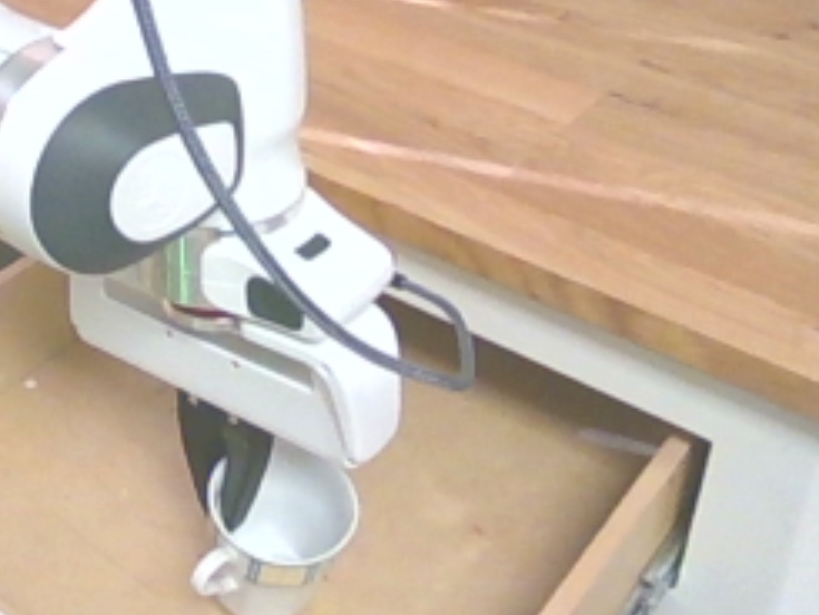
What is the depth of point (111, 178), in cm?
51.2
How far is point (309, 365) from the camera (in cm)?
63.0
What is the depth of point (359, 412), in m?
0.613
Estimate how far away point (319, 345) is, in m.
0.605
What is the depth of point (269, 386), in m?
0.650
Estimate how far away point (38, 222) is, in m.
0.516
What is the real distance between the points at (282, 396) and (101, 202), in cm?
18.3
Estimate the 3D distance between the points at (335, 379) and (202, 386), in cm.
10.0
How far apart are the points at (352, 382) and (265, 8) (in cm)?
17.9
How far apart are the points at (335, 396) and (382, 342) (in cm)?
3.4
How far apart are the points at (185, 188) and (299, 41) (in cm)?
9.8
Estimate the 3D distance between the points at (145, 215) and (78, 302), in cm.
20.7
